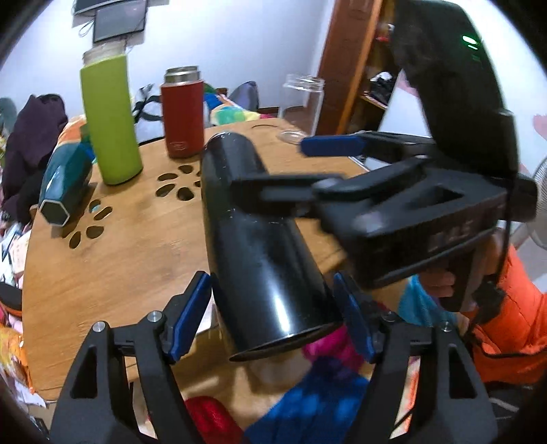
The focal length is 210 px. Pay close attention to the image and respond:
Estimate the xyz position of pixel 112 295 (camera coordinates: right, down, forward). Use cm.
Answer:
(-13.0, 6.0, 12.4)

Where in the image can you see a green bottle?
(109, 120)

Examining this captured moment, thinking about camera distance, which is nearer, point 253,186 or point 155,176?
point 253,186

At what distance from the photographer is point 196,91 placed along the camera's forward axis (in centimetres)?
21.7

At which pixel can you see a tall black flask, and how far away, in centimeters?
[253, 246], 10.0 centimeters

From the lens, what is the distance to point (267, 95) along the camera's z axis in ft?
6.563

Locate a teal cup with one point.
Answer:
(65, 184)

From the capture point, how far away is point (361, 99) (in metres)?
1.320

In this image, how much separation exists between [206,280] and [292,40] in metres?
2.453

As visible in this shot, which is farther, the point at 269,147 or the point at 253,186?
the point at 269,147

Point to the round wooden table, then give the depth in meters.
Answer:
(113, 246), 0.155 meters

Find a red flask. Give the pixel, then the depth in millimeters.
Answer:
(183,109), 222 millimeters

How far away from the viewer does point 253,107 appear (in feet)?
5.578

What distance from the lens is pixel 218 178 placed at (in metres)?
0.148

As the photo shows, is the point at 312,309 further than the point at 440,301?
No

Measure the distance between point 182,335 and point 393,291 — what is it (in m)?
0.216

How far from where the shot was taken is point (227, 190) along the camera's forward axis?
0.135 metres

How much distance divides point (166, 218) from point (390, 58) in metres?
1.890

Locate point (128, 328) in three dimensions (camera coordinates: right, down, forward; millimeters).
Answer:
(-61, 45, 64)

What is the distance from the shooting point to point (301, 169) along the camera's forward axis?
28.7 cm

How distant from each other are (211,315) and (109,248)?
0.120 m

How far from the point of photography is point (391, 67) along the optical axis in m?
1.138
